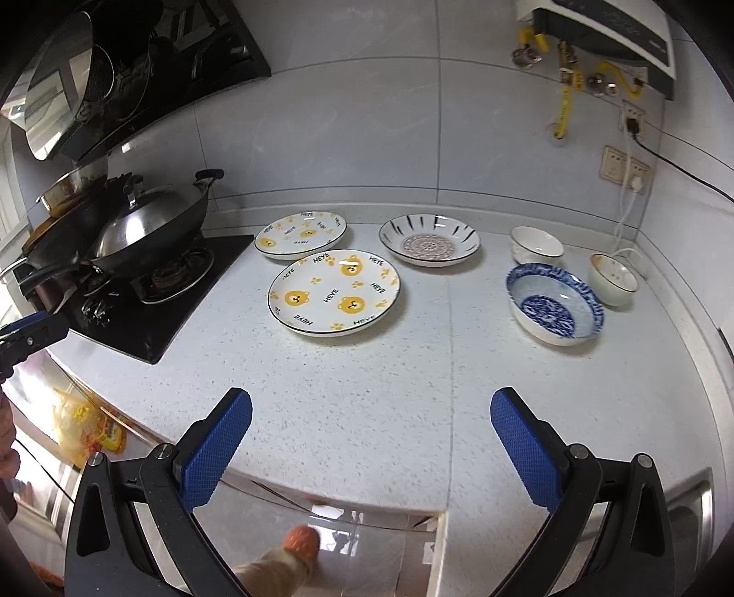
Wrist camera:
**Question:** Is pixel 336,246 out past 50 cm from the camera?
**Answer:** yes

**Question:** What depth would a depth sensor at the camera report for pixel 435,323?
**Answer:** 42.9 cm

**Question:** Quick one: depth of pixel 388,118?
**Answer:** 52.8 cm

